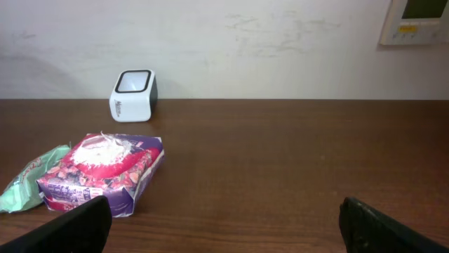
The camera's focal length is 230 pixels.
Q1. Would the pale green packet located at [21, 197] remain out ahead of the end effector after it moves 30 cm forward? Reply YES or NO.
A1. NO

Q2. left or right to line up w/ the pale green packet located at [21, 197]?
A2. left

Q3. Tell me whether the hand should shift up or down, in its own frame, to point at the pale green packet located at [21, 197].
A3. down

